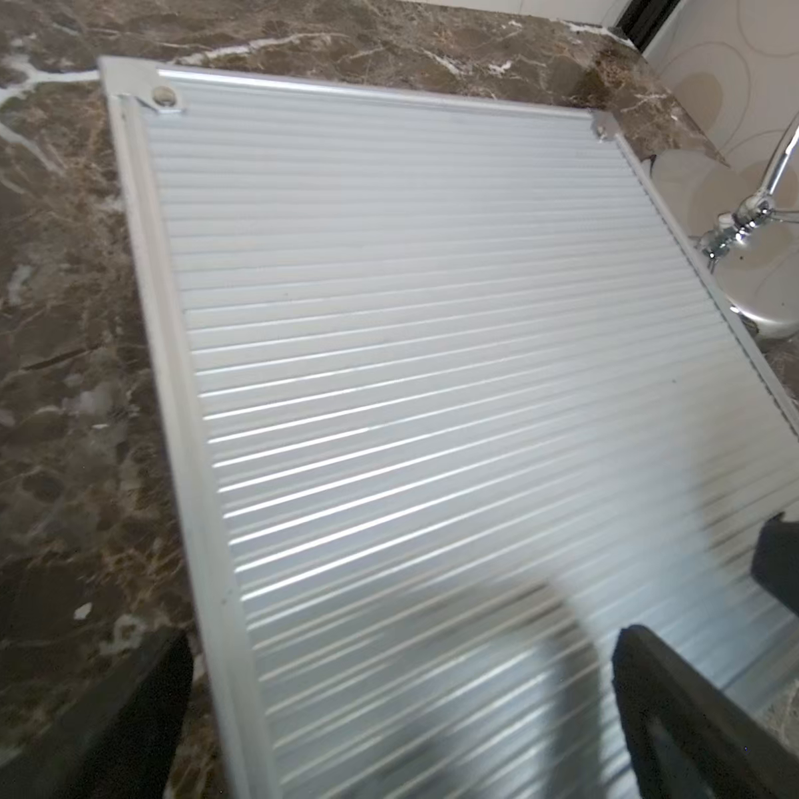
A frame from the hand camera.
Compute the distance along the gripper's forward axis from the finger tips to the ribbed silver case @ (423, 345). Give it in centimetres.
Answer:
5.2 centimetres
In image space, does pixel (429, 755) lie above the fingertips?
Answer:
no
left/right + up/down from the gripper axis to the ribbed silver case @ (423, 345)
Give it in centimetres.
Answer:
right by 0.6 centimetres / up by 4.5 centimetres
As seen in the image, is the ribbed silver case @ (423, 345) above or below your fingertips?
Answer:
above
